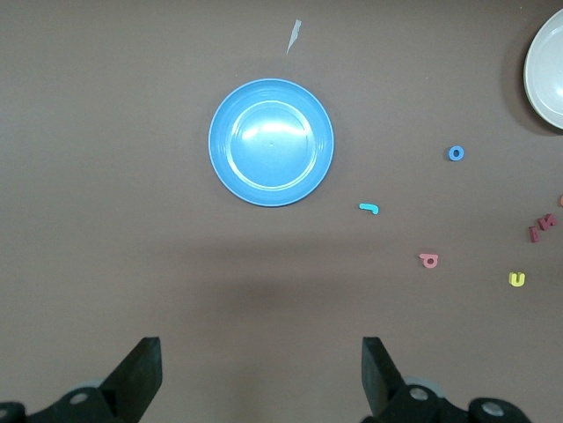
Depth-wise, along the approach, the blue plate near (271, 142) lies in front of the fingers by 16 inches.
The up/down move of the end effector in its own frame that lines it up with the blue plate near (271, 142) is 6 inches up.
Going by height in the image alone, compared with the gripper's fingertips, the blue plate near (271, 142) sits higher.
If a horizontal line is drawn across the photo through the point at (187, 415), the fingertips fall above it.
